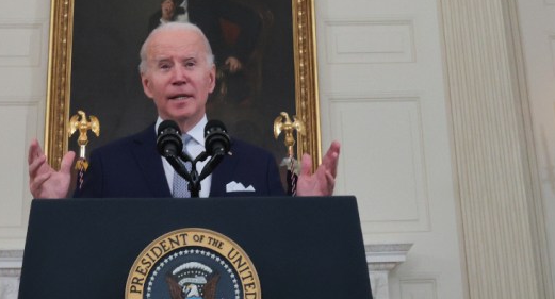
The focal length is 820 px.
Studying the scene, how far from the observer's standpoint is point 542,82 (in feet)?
18.1

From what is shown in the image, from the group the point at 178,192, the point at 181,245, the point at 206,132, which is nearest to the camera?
the point at 181,245

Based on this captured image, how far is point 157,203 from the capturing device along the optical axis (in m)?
1.79

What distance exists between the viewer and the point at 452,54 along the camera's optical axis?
539 cm

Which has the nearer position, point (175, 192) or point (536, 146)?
point (175, 192)

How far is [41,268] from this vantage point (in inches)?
67.6

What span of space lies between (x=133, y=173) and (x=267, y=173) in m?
0.50

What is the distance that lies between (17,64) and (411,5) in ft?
8.49

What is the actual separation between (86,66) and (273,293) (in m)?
3.70

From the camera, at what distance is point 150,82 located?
312 centimetres

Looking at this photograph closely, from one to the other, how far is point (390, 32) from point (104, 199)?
12.9 feet

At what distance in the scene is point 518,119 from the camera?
5.38 meters

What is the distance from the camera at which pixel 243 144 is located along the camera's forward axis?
3.14 m

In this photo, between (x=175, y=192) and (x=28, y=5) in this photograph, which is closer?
(x=175, y=192)

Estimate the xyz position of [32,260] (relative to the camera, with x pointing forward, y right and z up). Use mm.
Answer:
(1727, -524, -237)

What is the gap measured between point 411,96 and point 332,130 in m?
0.56

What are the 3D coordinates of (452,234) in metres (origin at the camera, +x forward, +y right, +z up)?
(5.04, 1.06, -0.52)

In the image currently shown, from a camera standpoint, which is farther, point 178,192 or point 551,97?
point 551,97

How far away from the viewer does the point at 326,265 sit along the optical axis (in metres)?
1.77

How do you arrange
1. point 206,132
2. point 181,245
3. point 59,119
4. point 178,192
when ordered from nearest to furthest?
point 181,245, point 206,132, point 178,192, point 59,119

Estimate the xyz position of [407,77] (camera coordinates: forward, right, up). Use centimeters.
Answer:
(535, 83, 46)

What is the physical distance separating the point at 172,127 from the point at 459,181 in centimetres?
337

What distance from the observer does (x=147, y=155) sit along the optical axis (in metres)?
3.08
